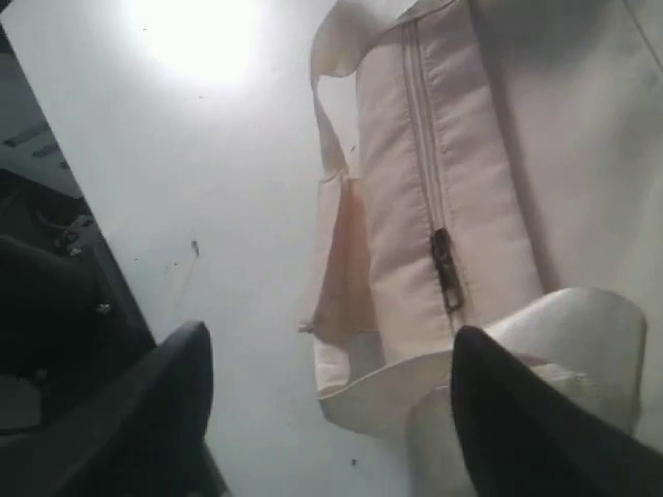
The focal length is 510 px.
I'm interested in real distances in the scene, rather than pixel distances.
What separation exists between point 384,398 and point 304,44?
1.111ft

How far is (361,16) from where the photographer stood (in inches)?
11.67

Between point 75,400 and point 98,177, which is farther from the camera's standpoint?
point 98,177

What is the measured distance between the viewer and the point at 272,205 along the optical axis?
39.1 cm

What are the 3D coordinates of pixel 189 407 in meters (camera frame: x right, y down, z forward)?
(-0.028, 0.036, 0.102)

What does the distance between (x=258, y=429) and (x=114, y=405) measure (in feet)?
0.850

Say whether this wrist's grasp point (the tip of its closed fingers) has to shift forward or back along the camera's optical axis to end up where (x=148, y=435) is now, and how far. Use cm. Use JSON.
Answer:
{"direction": "back", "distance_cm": 3.8}

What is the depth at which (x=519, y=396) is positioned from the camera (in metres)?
0.087

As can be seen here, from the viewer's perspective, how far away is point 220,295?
0.378m

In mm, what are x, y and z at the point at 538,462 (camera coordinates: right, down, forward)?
(31, 35, 76)

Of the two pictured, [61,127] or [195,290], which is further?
[61,127]

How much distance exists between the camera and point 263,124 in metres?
0.432

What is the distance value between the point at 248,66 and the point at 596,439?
1.485 ft

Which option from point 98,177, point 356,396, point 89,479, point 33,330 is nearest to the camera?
point 89,479

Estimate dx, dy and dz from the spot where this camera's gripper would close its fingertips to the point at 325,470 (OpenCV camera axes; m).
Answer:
(-0.002, 0.106, 0.171)

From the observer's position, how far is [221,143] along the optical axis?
0.449 meters

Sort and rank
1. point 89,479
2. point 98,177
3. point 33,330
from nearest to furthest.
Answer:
point 89,479
point 33,330
point 98,177

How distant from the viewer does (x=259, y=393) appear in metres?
0.331

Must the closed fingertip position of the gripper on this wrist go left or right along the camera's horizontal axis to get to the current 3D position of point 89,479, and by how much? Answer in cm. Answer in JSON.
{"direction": "left", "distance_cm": 2.8}

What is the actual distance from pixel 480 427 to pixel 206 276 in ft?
1.040

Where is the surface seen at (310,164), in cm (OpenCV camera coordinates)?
(-1.5, -4.8, 39.0)

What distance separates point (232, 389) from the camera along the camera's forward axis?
34.0 centimetres

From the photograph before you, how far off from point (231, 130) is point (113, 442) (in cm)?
39.9

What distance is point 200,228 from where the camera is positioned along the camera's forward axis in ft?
1.368

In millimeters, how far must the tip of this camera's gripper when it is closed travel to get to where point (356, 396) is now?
97

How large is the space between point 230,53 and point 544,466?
0.485 meters

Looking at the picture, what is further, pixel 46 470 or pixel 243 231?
pixel 243 231
